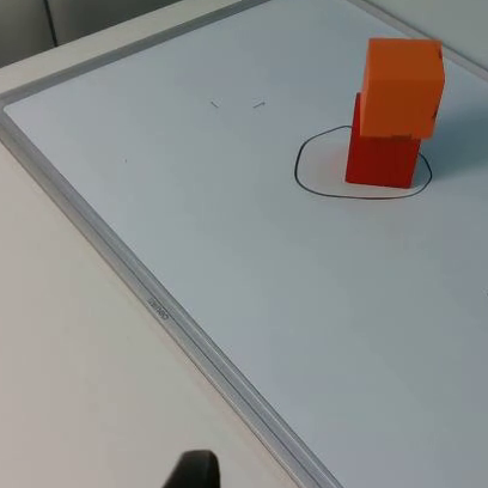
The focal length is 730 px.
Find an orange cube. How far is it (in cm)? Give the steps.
Pixel: (403, 80)
Edge pixels: (401, 135), (404, 40)
Apparent span = √((404 − 401)² + (135 − 40)²) = 95 px
Actual span ≈ 6.5 cm
Distance = focal length × actual span / apparent span = 730 × 6.5 / 95 = 49.9 cm
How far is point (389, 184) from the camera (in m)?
0.569
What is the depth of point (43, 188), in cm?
58.5
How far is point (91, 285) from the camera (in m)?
0.518
